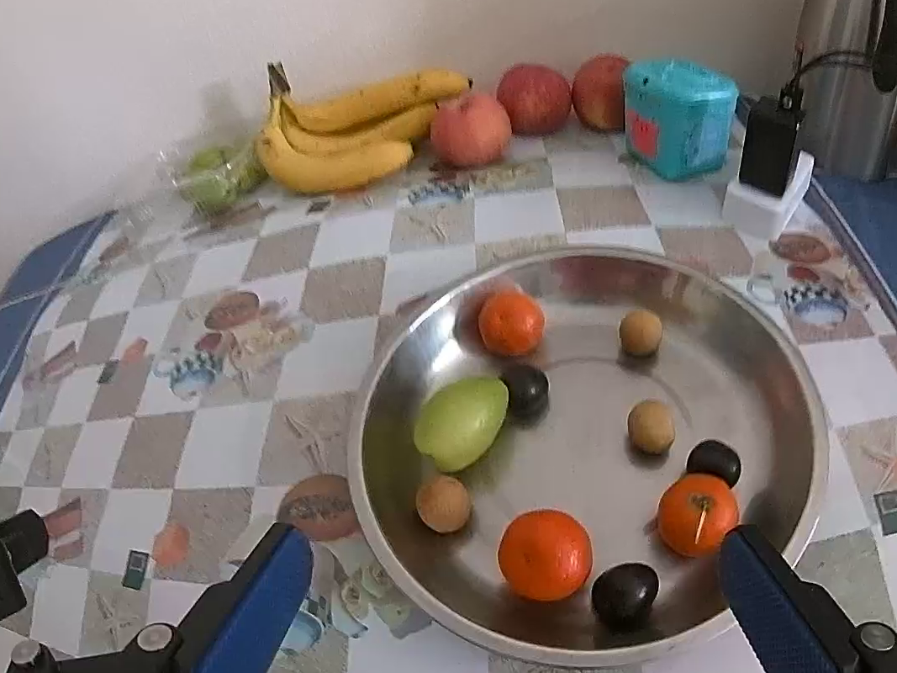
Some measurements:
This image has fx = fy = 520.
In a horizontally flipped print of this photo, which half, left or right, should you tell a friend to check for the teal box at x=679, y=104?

left

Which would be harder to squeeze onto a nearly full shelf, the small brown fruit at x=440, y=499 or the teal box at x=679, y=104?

the teal box

